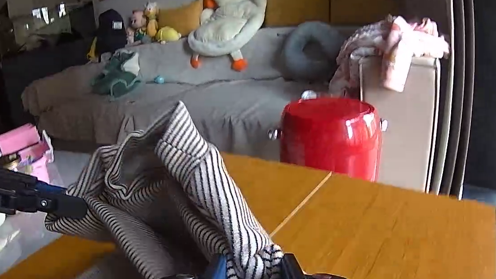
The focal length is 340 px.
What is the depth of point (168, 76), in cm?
206.6
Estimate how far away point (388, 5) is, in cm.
140.7
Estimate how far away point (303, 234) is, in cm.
39.8
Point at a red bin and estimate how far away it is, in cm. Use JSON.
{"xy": [336, 135], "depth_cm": 71.6}
